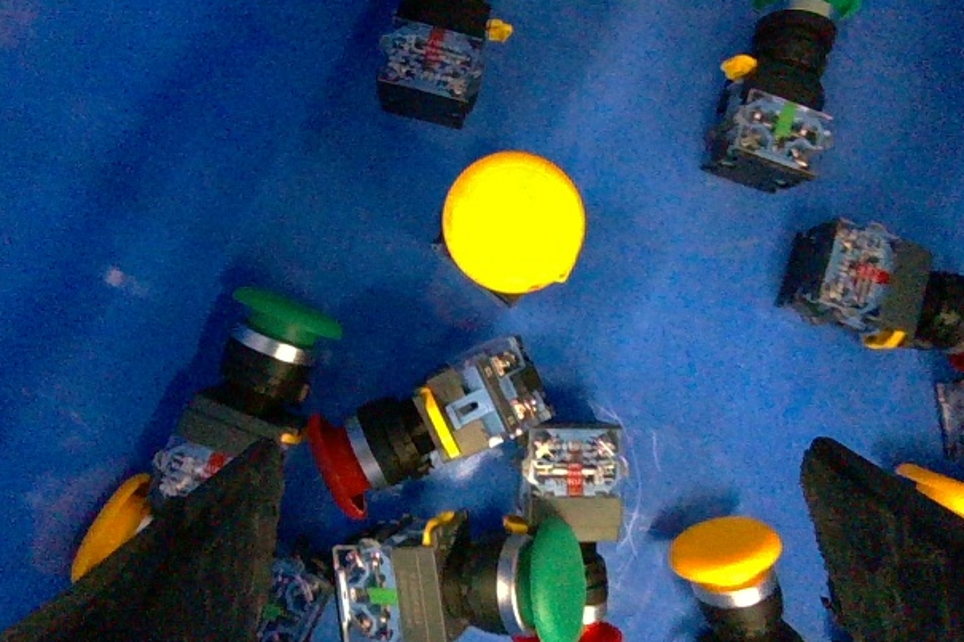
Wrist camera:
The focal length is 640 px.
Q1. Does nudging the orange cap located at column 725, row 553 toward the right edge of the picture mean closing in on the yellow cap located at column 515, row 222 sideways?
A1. No.

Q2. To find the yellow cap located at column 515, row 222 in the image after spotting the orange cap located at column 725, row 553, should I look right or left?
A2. Left.

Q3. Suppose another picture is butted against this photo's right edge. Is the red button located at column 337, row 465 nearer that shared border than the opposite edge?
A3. No.

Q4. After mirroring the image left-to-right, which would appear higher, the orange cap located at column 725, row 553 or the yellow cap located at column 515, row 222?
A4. The yellow cap.

